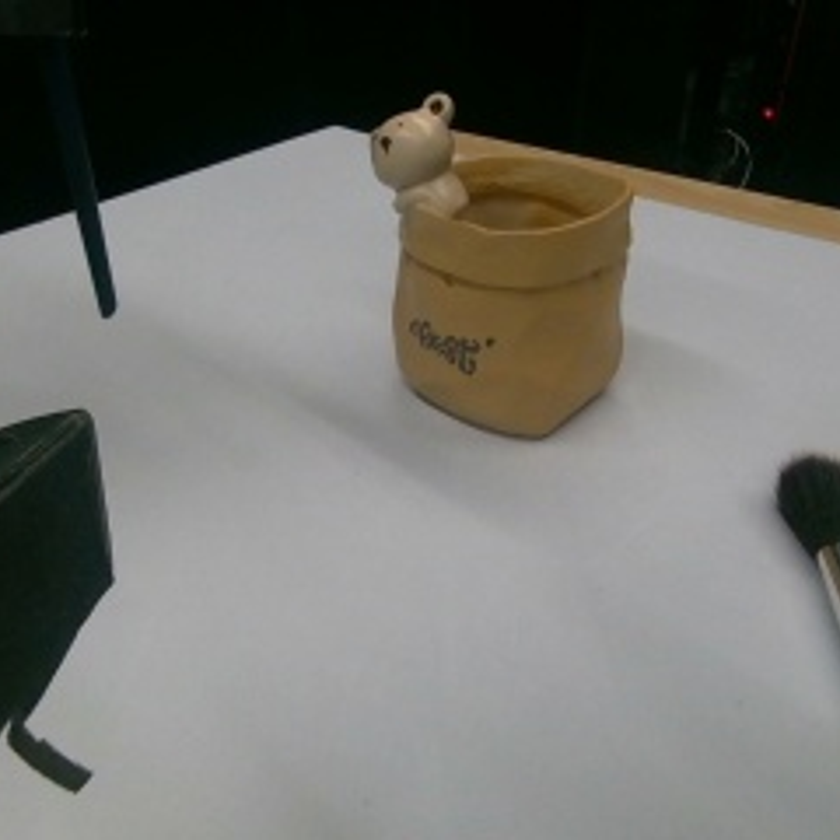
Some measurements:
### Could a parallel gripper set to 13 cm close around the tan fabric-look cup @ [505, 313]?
Yes

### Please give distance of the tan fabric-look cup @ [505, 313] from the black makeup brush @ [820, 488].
10.3 cm

